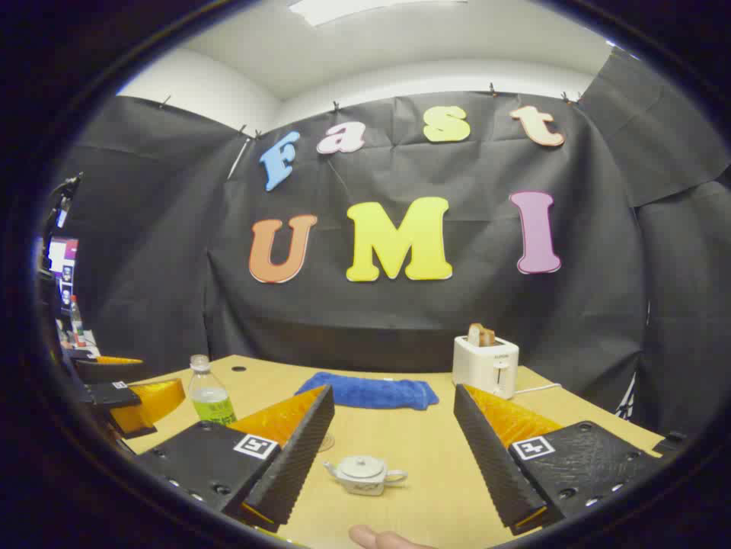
Operator: Please identify which of the bottle at pixel 209,400 and the surface at 335,451 is nearest the camera.
Robot: The bottle at pixel 209,400.
Operator: For this photo, is the small white teapot at pixel 364,473 or the surface at 272,337 closer to the camera?
Robot: The small white teapot at pixel 364,473.
Operator: i need the depth for the surface at 386,329
Robot: 80 centimetres.
